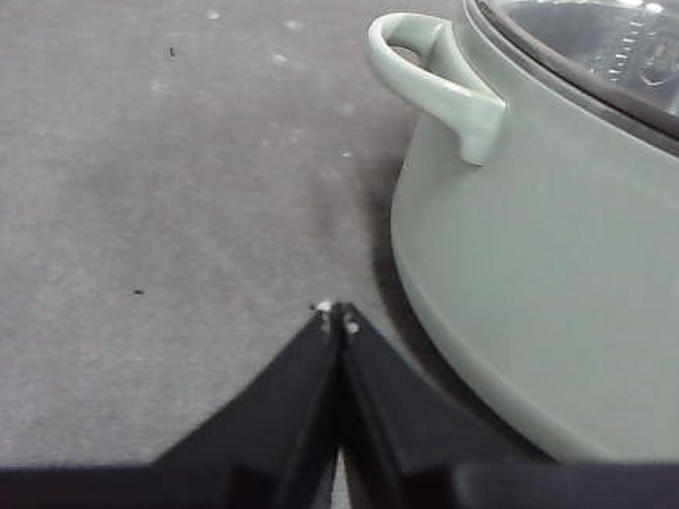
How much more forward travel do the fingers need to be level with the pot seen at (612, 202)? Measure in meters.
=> 0.075 m
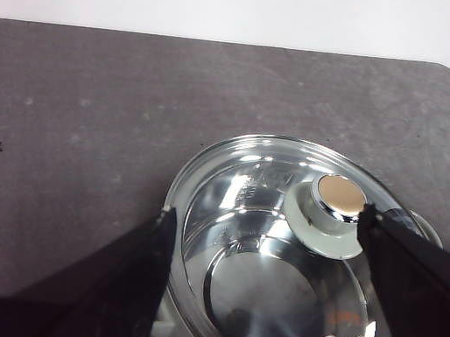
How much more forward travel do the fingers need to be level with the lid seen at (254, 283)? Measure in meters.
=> 0.226 m
